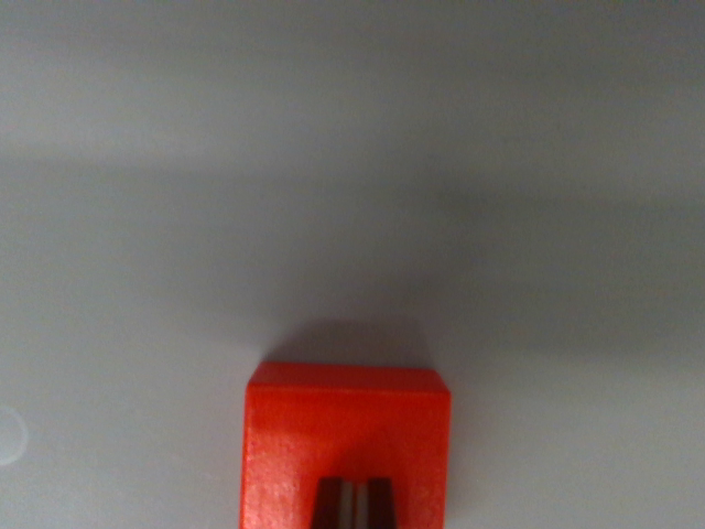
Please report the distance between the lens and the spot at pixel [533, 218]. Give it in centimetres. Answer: 15.9 cm
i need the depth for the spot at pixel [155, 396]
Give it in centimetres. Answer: 16.2 cm
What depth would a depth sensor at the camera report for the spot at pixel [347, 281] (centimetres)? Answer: 16.0 cm
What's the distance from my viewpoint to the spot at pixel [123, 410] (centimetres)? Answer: 16.3 cm
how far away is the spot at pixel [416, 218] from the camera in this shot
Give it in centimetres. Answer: 15.8 cm
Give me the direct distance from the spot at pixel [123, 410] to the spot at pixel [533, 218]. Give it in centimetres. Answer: 10.8 cm
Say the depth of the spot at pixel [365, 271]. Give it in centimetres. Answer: 15.9 cm
